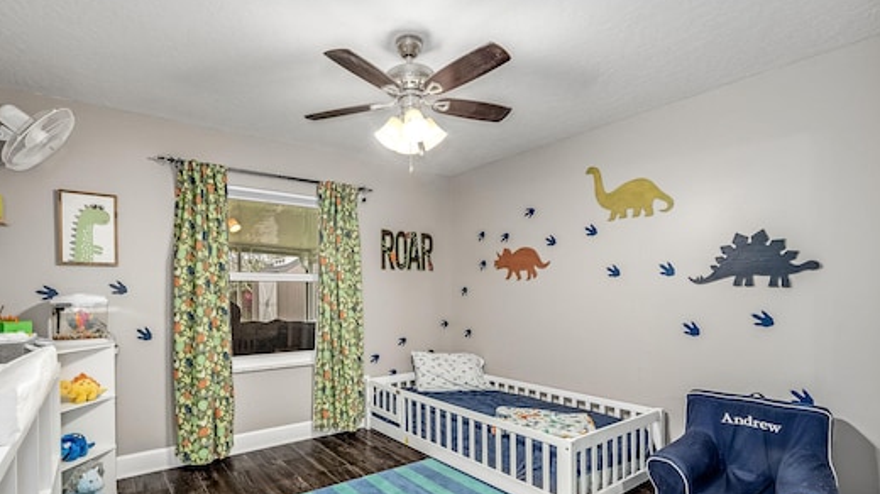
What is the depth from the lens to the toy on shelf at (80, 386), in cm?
248.8
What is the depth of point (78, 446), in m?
2.41
